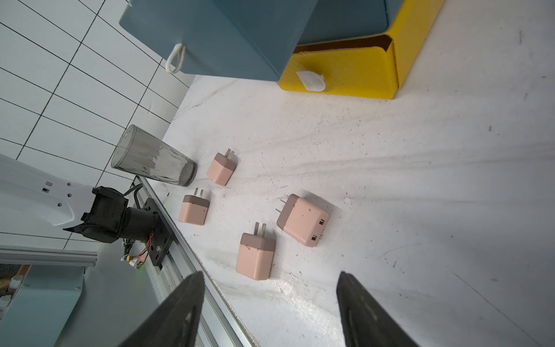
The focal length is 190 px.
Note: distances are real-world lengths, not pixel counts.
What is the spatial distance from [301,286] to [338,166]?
0.441 feet

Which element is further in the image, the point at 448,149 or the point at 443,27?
the point at 443,27

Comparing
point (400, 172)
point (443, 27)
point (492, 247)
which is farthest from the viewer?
point (443, 27)

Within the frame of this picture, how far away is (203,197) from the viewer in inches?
15.24

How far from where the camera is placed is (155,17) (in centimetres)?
12.6

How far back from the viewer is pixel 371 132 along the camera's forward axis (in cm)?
22.4

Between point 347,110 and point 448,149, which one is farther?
point 347,110

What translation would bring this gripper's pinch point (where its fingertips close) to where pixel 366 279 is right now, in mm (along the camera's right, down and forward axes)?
(89, 41, 85)

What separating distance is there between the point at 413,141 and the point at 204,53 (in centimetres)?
20.4

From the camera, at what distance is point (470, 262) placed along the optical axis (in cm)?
14.5

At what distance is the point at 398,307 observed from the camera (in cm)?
16.0

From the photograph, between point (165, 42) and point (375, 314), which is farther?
point (165, 42)

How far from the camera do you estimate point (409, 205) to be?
17.9 cm

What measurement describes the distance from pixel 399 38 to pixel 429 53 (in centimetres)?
7.3

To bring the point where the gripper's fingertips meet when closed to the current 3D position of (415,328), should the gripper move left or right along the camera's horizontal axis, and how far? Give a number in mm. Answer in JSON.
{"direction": "right", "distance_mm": 112}

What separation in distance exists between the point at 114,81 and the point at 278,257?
68.3cm

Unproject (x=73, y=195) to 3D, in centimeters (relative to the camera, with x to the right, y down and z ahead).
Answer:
(-33.6, 3.5, 33.0)

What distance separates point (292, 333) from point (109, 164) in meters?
0.71

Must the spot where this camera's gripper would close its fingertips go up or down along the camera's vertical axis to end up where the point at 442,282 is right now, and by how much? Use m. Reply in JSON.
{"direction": "down", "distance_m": 0.028}

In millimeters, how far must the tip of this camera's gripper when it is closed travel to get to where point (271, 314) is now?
163

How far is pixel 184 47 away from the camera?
14.2cm

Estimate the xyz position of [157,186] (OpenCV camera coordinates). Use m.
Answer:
(-0.308, 0.032, 0.531)

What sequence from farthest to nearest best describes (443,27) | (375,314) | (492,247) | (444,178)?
(443,27)
(444,178)
(492,247)
(375,314)

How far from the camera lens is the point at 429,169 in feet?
0.59

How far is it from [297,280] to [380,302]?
0.272 feet

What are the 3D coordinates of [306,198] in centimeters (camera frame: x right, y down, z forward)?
(4.6, 3.0, 24.6)

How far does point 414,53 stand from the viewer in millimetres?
207
